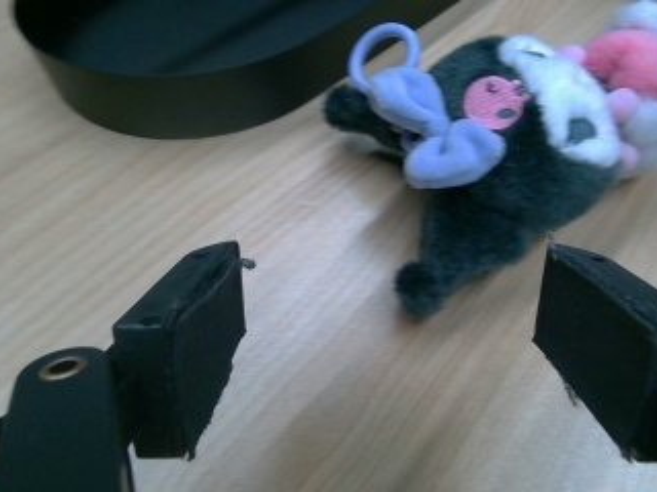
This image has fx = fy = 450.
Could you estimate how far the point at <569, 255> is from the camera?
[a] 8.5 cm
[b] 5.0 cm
a
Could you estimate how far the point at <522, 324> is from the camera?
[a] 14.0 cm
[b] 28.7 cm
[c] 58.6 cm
a
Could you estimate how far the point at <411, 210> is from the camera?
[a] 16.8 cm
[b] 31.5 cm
a
